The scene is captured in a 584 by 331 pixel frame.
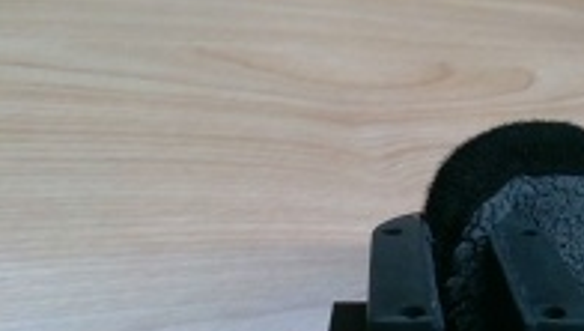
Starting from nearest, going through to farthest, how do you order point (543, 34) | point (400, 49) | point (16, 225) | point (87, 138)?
point (16, 225) → point (87, 138) → point (400, 49) → point (543, 34)

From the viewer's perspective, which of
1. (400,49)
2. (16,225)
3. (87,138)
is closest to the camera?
(16,225)

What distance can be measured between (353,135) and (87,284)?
99 millimetres

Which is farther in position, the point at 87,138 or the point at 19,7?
the point at 19,7

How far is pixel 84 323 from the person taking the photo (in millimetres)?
158

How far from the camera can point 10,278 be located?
16.1 cm

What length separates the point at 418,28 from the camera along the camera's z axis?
0.272 metres

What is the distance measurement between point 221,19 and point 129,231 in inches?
3.79

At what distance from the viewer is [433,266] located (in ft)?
0.289

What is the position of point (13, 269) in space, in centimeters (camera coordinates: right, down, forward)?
(-6.5, 2.5, 16.3)

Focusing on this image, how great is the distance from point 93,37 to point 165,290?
9.3cm

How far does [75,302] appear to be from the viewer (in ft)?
0.527

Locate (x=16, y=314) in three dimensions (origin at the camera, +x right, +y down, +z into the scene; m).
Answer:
(-0.062, 0.035, 0.156)

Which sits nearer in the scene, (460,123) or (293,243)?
(293,243)

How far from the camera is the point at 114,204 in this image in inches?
7.12

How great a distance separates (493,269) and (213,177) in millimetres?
120

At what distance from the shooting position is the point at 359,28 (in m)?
0.261

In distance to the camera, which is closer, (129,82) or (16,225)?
(16,225)

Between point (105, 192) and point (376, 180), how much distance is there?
0.268 ft

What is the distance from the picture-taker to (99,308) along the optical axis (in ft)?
0.528

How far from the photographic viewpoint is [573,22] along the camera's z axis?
1.030ft

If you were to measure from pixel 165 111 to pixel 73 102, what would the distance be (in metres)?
0.025

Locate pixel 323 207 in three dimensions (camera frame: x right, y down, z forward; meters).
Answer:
(0.010, 0.013, 0.198)
